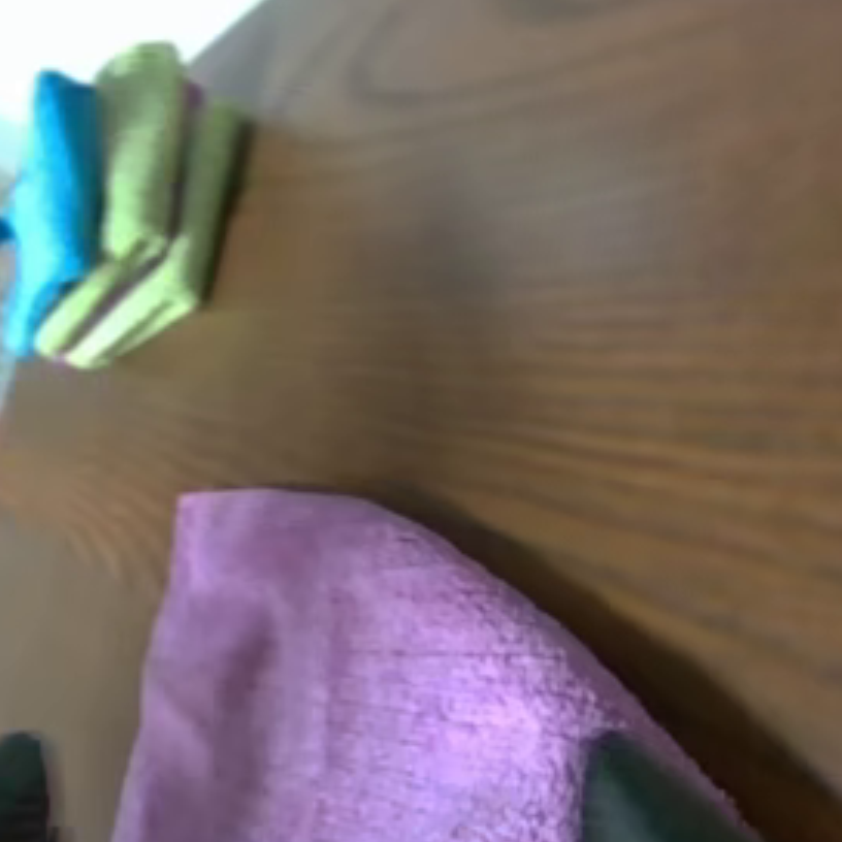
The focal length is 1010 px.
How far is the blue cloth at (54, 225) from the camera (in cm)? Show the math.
Real size ≈ 12.6 cm
Opposite edges: (50, 309), (62, 74)
Size in pixels = sqrt((62 - 50)^2 + (309 - 74)^2) = 235 px
Distance = focal length * real size / size in pixels = 1010 * 12.6 / 235 = 54.2 cm
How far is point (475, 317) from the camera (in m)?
0.295
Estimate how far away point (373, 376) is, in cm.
33.8
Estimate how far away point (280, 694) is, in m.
0.319
